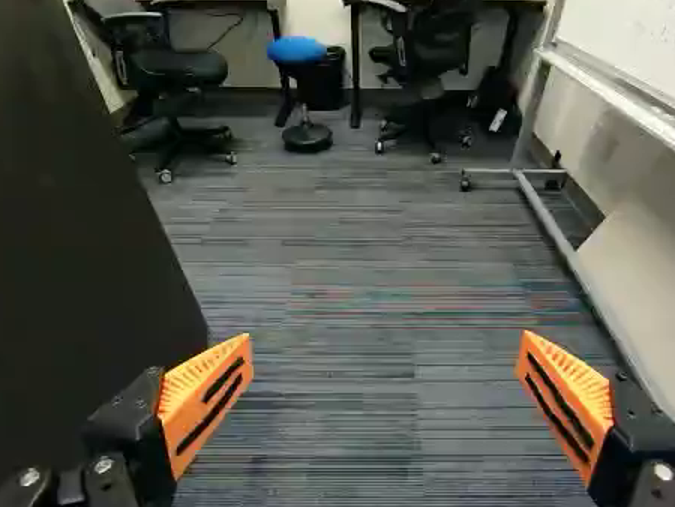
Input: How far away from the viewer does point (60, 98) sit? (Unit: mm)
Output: approx. 629 mm
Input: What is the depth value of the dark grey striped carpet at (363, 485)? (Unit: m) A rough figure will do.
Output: approx. 0.86 m
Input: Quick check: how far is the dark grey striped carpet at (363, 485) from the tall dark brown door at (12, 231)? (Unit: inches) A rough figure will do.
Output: approx. 33 in
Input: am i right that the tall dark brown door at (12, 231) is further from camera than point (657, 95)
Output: no
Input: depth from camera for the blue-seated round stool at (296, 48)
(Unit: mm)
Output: approx. 1914 mm
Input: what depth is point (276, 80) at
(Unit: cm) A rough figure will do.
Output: approx. 299 cm
